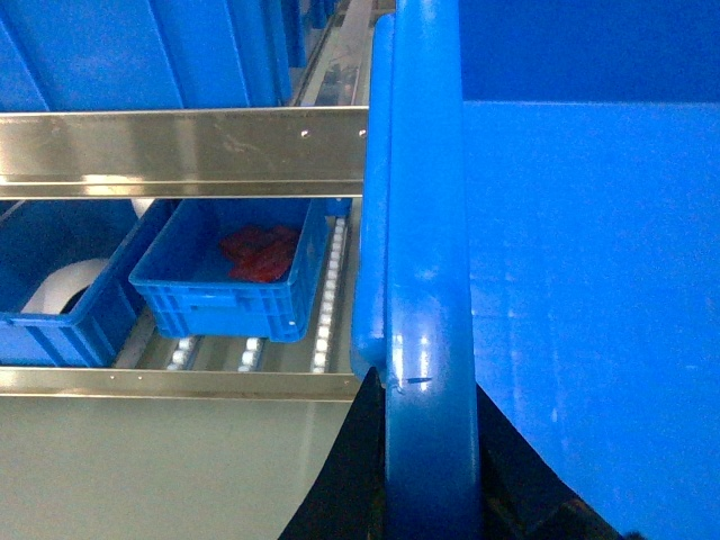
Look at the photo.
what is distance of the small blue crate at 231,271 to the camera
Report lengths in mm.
1096mm
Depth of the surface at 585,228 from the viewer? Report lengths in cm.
26.0cm
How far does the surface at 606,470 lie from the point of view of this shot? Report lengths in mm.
212mm
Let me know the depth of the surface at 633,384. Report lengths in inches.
9.0in
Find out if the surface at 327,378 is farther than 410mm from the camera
yes
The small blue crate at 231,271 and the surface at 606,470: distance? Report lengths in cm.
99.6cm
